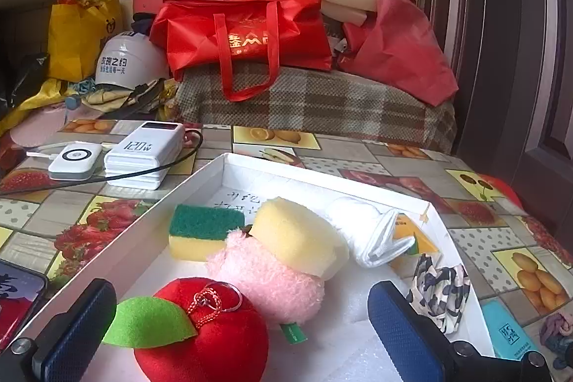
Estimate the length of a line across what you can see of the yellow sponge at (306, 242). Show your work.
Real size ~ 6.4 cm
Opposite edges: (257, 210), (341, 266)
Size in pixels = sqrt((341 - 257)**2 + (266 - 210)**2) = 101 px
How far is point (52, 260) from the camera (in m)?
0.213
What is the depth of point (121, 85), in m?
0.693
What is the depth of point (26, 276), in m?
0.179
